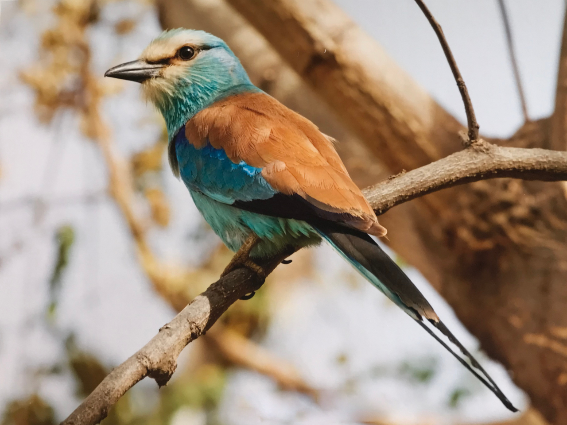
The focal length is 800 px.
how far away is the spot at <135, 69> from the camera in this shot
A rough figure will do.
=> approximately 20 in
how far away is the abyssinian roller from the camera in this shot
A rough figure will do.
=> approximately 17 in
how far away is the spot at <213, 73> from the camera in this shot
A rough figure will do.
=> approximately 20 in
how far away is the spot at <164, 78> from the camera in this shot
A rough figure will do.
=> approximately 20 in
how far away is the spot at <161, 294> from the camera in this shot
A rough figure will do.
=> approximately 24 in
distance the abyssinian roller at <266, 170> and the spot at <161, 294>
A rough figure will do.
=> approximately 9 in
